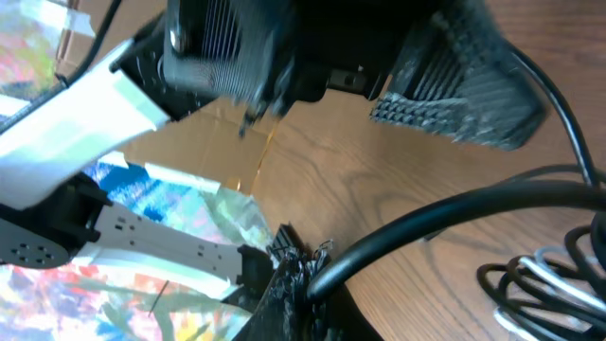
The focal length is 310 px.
- Under 20 cm from the camera, the surface at (426, 35)?
= yes
- How far does the surface at (566, 54) lie from the point of view of this shot, in centimeters? Number only.
= 29.0
- Give me the depth of the surface at (465, 130). [centimeters] Number only.
= 10.7
- Determine the additional camera distance of the surface at (175, 162) over the surface at (387, 279). [centimeters] Number only.
= 54.5
